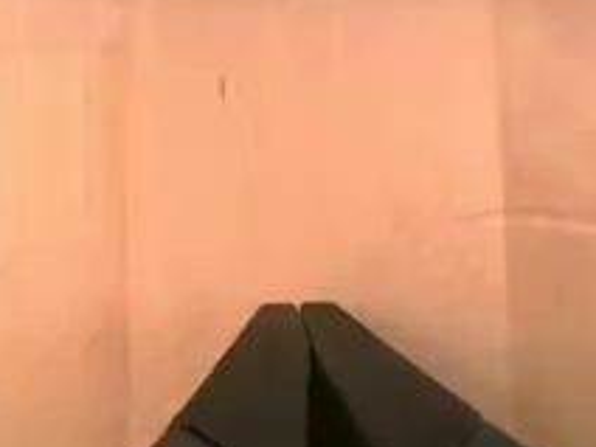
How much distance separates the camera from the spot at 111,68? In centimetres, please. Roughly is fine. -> 12cm.
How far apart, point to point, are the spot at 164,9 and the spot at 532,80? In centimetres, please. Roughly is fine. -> 5cm.
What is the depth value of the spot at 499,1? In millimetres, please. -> 108mm.
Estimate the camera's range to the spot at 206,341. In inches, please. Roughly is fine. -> 4in.
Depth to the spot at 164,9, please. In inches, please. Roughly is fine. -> 5in.
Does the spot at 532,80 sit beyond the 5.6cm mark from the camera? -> Yes.
